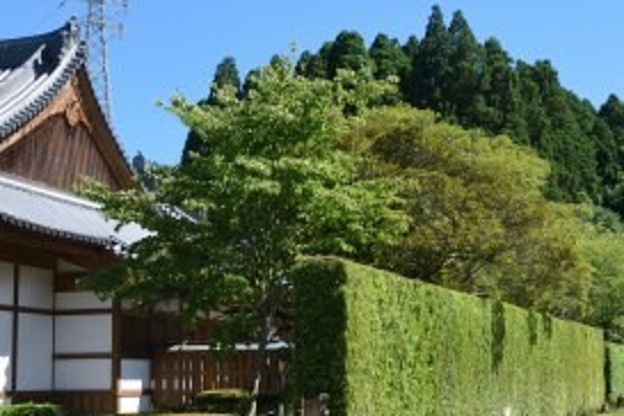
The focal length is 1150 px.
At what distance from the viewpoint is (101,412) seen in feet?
77.0

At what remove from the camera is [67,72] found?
25.8 m

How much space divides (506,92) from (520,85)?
13.4 ft

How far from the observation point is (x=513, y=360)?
74.6 ft

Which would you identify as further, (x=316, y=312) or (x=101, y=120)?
(x=101, y=120)

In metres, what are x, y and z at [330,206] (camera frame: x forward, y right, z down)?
(14.85, 0.24, -0.01)

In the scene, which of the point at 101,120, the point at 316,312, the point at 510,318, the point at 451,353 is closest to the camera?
the point at 316,312

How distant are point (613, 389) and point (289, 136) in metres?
26.6

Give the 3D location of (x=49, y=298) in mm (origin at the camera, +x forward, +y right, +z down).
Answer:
(23366, -5269, 1813)

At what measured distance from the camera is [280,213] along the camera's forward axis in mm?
15102

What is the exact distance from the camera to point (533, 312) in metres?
25.4

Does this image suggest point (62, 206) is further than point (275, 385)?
Yes

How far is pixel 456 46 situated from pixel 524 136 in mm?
9099

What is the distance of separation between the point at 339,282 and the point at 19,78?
555 inches

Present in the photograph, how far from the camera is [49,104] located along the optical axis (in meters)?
25.1

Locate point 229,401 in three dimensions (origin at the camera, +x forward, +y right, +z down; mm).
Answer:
(19225, -1362, 3209)

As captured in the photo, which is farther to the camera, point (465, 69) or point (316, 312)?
point (465, 69)

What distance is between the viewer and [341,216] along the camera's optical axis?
15.3m

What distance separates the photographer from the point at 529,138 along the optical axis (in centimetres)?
6655

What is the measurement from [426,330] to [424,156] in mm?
6572

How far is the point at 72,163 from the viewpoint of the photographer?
1036 inches

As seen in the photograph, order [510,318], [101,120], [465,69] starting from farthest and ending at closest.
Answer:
[465,69]
[101,120]
[510,318]

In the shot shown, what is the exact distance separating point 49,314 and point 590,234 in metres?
29.9
